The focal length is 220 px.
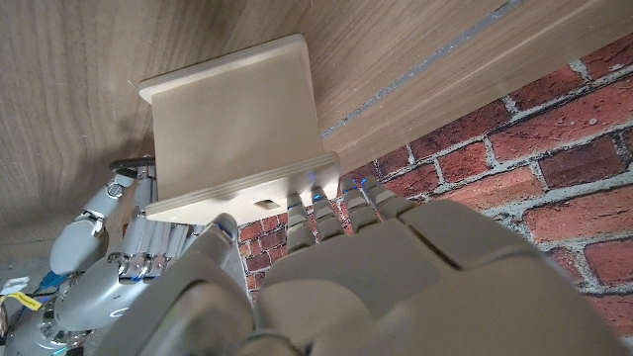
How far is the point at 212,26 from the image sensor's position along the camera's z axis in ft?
0.526

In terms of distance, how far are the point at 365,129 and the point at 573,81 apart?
1.096 ft

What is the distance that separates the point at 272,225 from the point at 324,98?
2.369ft

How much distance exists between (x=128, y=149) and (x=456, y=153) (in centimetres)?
57.0

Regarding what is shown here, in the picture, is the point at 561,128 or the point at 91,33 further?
the point at 561,128

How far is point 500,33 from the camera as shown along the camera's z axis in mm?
249

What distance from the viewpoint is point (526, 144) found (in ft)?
1.287

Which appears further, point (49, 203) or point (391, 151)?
point (391, 151)

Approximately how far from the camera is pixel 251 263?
103.1 centimetres

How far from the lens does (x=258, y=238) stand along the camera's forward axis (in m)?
0.995

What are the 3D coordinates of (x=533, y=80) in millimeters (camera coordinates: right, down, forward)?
(390, -167, 386)

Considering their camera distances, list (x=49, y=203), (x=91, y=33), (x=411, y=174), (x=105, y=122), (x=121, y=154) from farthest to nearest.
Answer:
(x=411, y=174) > (x=49, y=203) > (x=121, y=154) > (x=105, y=122) > (x=91, y=33)

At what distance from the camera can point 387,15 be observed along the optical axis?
0.621 ft

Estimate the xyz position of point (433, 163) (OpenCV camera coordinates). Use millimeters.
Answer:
(277, -42, 499)

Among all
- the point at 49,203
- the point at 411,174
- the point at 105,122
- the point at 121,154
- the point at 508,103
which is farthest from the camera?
the point at 411,174

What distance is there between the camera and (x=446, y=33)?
22.7 centimetres

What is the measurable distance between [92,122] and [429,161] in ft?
1.856

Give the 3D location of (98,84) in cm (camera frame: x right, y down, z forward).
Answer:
(-17.5, -7.5, 18.0)

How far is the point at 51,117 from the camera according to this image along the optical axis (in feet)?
0.652

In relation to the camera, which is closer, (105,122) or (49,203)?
(105,122)

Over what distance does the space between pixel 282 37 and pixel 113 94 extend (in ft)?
0.510

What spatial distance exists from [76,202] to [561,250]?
0.814 metres

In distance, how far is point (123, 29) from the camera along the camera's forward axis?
148mm
